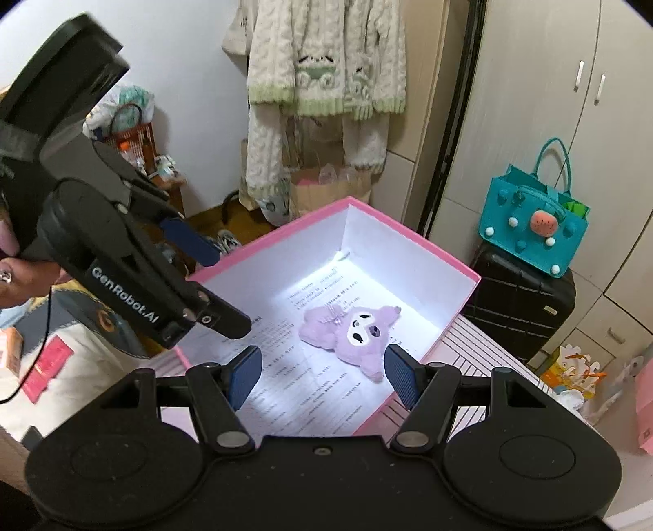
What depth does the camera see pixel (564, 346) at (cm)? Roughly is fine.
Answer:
Roughly 91 centimeters
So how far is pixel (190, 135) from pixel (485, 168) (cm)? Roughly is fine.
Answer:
Roughly 123 centimeters
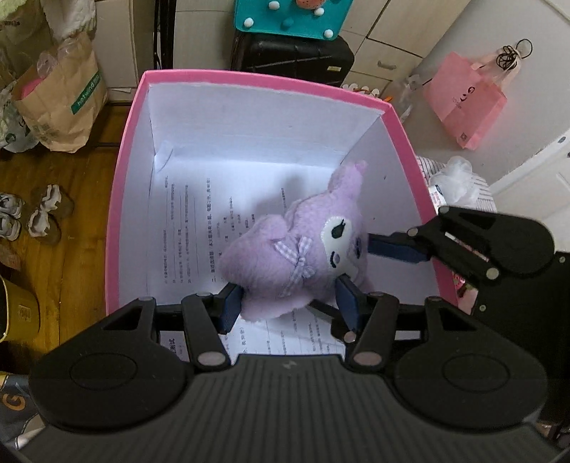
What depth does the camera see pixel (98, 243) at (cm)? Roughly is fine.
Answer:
Roughly 75 centimeters
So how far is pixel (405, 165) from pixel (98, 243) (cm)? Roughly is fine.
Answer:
Roughly 94 centimeters
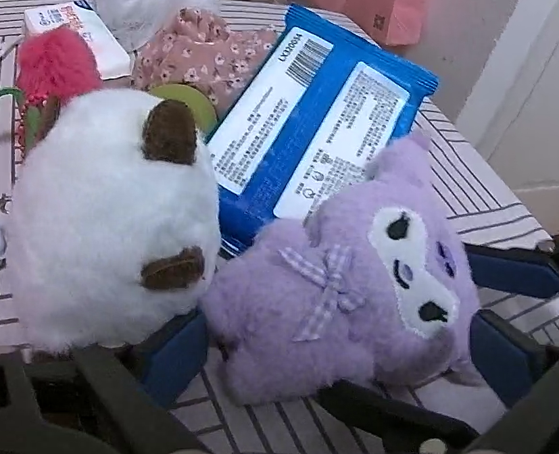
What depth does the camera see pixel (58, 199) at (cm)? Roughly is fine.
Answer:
Roughly 13 centimeters
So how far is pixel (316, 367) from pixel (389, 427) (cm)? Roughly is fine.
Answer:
Roughly 3 centimeters
